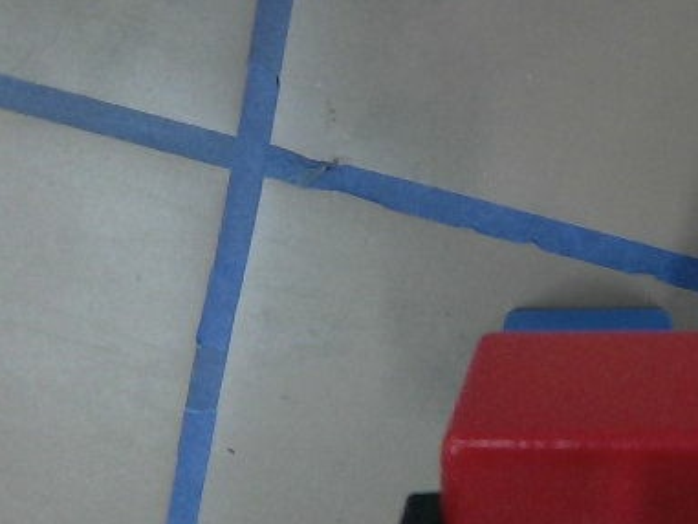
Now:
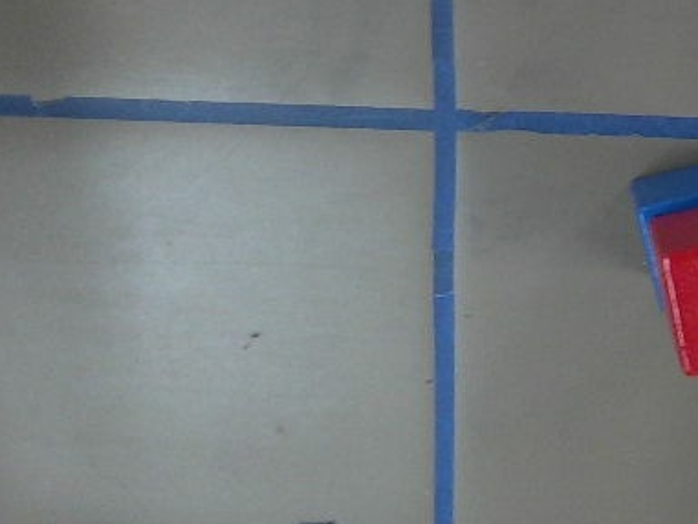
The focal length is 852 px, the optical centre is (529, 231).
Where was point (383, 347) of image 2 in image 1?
[100, 466]
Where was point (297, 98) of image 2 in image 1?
[37, 72]
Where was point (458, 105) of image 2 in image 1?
[274, 139]
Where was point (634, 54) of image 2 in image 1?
[553, 123]
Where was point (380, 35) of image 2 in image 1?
[176, 7]
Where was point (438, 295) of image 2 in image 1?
[194, 411]
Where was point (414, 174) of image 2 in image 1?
[190, 226]
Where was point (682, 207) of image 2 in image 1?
hidden
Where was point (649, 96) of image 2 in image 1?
[562, 191]
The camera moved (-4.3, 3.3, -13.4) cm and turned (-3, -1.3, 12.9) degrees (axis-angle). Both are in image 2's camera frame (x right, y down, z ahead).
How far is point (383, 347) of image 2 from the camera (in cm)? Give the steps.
Same point in image 1: (100, 466)
Lens distortion: small
Without the rotation = (100, 466) rotated by (3, 1.3, -12.9) degrees = (187, 502)
Shift in x = 187 - 383 = -196 px
Pixels from centre = 187 - 529 = -342 px
Depth = (focal length × move right - pixels from centre × move ahead) / shift = (852 × (-4.3) - (-342) × (-13.4)) / (-196) = (-3663.6 - 4582.8) / (-196) = -8246.4 / (-196) = 42.1 cm
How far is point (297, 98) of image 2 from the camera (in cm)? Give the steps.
Same point in image 1: (37, 72)
Lens distortion: small
Without the rotation = (37, 72) rotated by (3, 1.3, -12.9) degrees = (31, 140)
Shift in x = 31 - 297 = -266 px
Pixels from centre = 31 - 529 = -498 px
Depth = (focal length × move right - pixels from centre × move ahead) / shift = (852 × (-4.3) - (-498) × (-13.4)) / (-266) = (-3663.6 - 6673.2) / (-266) = -10336.8 / (-266) = 38.9 cm
